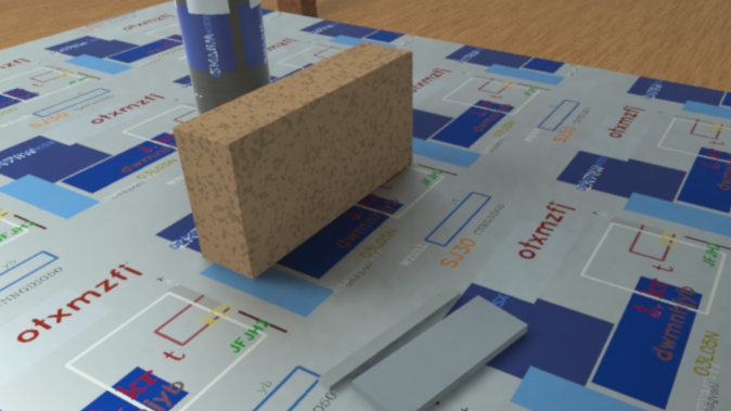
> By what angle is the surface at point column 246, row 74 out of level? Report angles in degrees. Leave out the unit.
90
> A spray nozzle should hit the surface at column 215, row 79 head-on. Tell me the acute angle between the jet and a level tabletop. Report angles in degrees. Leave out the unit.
0
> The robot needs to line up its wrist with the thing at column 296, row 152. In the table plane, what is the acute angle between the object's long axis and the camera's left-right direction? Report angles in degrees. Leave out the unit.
54
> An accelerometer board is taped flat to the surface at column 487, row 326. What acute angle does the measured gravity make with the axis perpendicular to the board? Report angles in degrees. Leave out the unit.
0
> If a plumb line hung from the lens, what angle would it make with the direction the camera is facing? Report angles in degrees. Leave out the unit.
59
